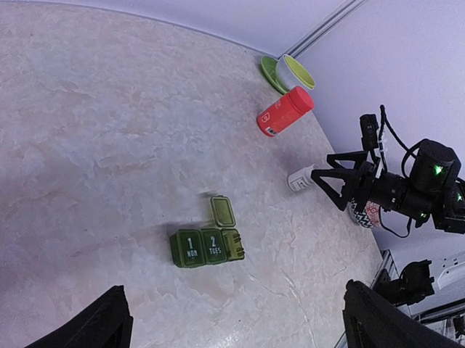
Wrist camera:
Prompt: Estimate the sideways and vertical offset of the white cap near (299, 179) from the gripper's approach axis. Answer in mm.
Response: Right: 119 millimeters / down: 119 millimeters

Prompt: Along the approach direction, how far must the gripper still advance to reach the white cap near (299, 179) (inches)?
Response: 13.3 inches

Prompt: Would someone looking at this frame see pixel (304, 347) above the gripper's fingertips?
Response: No

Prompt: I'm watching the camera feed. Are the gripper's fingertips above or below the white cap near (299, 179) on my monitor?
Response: Below

